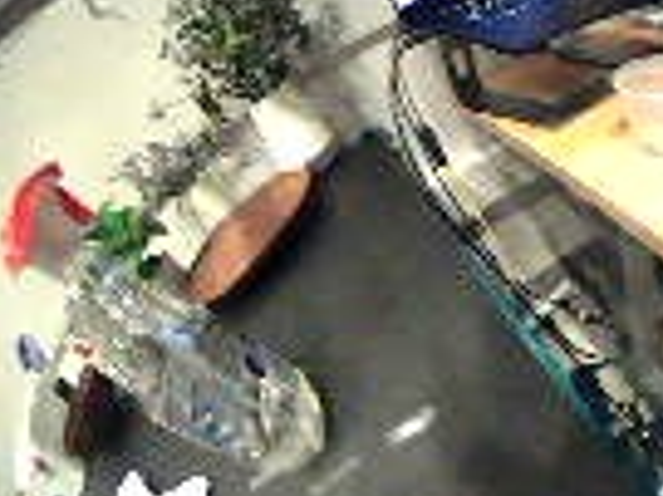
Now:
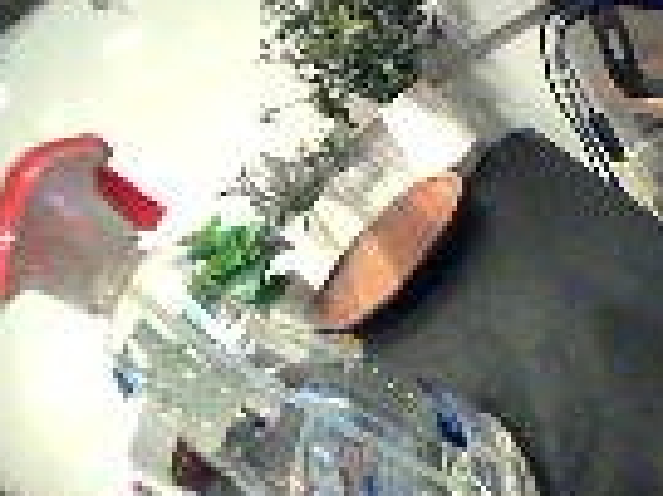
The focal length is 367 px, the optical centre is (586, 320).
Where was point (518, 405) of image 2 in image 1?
[322, 365]
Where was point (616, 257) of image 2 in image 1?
[407, 253]
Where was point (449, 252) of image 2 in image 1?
[293, 242]
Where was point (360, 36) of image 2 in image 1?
[240, 43]
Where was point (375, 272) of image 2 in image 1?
[231, 255]
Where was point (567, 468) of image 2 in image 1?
[346, 408]
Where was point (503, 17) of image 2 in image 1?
[370, 27]
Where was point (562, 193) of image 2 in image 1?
[386, 196]
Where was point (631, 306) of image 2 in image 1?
[407, 291]
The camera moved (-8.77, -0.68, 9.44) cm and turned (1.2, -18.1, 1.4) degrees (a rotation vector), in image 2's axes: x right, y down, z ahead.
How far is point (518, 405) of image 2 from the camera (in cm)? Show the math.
Match in image 1: (322, 365)
Lens distortion: too large to triangulate
Depth by eye ≈ 24.5 cm
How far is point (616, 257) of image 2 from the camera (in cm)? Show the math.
Match in image 1: (407, 253)
Lens distortion: too large to triangulate
Depth by eye ≈ 28.6 cm
